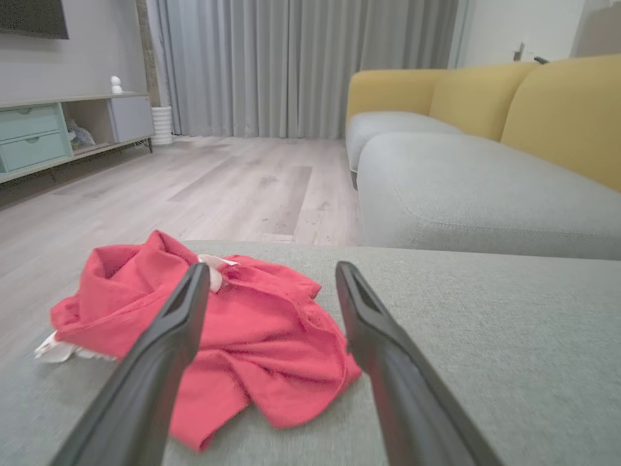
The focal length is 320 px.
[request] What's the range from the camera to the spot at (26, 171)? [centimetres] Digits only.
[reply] 148.7
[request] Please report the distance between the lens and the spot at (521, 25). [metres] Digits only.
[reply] 2.009
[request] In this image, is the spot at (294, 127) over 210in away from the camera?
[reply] no
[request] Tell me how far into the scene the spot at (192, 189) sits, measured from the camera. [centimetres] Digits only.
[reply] 181.0
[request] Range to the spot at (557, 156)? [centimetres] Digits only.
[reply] 113.4
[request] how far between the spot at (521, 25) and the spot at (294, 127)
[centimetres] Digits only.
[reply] 213.0
